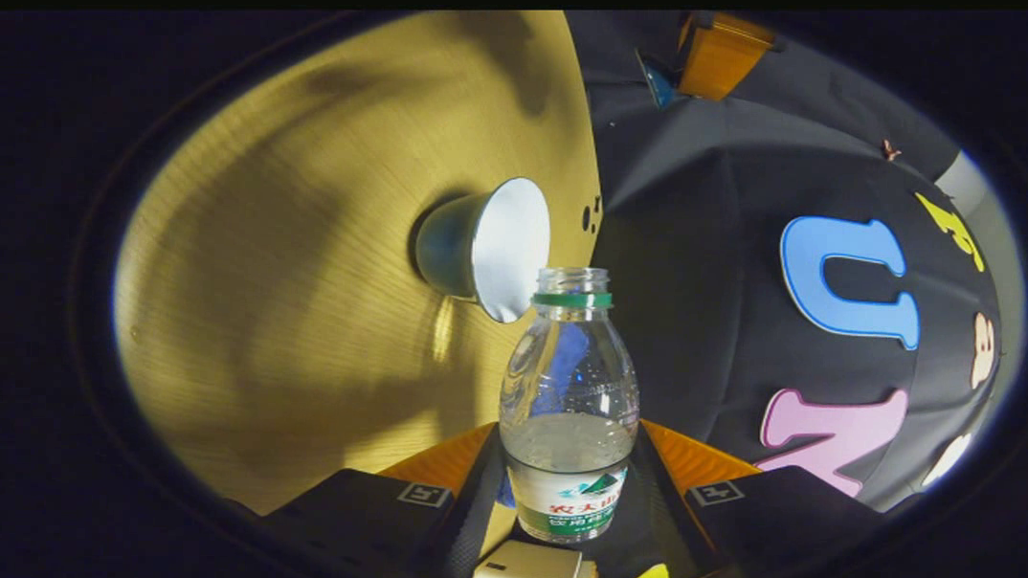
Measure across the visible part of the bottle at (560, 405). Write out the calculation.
True size ≈ 5.5 cm
Edge pixels: (500, 405), (637, 405)
Size in the image = 637 - 500 = 137 px
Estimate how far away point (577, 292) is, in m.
0.115
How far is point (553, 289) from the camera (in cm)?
11.7
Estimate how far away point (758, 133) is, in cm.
47.2
